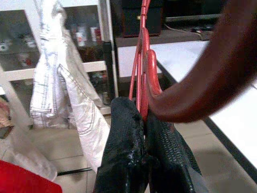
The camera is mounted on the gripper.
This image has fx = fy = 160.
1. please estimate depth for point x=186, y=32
Approximately 112.0 cm.
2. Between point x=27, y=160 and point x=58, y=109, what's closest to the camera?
Point x=58, y=109, I think.
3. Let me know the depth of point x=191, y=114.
5.2 cm or so.
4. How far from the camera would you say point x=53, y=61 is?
43.3 cm from the camera.
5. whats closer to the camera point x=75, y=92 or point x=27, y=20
Going with point x=75, y=92.
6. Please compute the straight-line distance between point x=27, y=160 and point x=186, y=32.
Roughly 120.2 cm in a straight line.
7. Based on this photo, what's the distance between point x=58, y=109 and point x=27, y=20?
The distance is about 66.0 cm.
